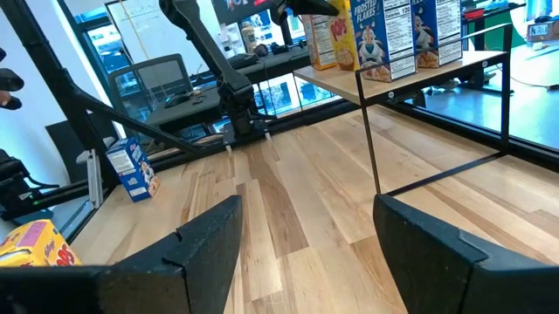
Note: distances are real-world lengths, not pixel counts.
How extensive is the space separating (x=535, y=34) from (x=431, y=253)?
5.275 metres

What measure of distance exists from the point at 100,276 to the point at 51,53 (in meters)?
0.784

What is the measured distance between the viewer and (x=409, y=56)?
353 mm

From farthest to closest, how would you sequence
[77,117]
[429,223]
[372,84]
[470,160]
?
[77,117], [470,160], [372,84], [429,223]

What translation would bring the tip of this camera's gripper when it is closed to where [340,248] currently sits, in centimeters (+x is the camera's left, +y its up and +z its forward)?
(-5.4, -8.9, 22.6)

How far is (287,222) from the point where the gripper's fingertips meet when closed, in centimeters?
30.6

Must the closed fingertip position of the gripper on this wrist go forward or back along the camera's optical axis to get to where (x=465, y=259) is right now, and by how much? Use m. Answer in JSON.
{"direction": "back", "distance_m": 0.050}

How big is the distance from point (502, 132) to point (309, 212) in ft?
0.988

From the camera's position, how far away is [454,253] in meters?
0.062

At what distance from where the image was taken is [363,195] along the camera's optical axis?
0.415 meters

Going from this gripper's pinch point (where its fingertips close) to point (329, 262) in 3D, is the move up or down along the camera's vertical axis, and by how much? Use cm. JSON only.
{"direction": "down", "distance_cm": 10.1}

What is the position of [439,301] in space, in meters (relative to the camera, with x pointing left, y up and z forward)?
(-0.037, -0.035, 0.068)

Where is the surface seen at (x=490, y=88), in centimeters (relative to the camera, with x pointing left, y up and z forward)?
(-205.7, 69.4, 282.5)

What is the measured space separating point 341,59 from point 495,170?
12.07 inches

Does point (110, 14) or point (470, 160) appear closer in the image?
point (470, 160)

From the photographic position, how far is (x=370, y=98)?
0.339 metres

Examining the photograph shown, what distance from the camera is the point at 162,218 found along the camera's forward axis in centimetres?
51.4

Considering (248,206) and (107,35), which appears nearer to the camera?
(248,206)

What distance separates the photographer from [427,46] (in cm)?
37.0

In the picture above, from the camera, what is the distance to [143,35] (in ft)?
8.980

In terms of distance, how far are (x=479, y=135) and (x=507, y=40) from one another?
0.163 meters

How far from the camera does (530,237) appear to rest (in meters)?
0.280

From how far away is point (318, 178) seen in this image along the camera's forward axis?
497mm

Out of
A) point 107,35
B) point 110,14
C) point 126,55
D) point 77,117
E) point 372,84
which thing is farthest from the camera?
point 107,35

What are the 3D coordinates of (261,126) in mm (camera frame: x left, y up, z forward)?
(66, 85, 772)

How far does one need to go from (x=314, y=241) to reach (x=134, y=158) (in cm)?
42.9

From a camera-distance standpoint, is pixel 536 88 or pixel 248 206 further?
pixel 536 88
